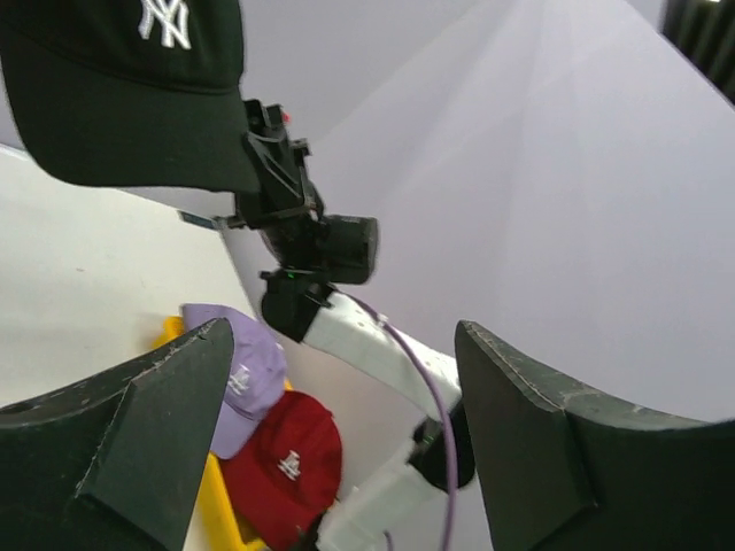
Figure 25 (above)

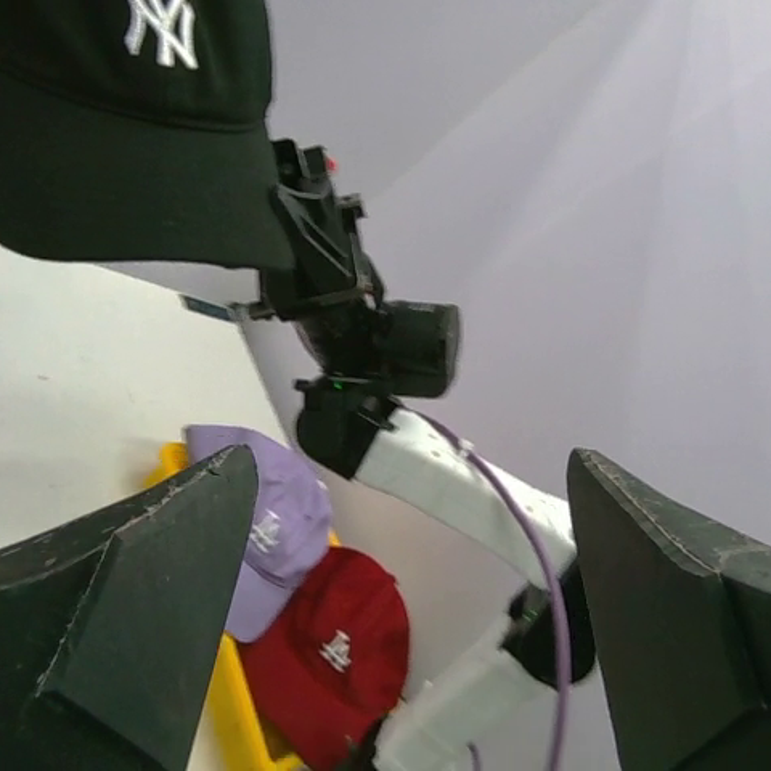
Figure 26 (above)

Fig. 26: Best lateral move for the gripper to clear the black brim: right.
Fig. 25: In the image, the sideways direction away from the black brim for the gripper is right.
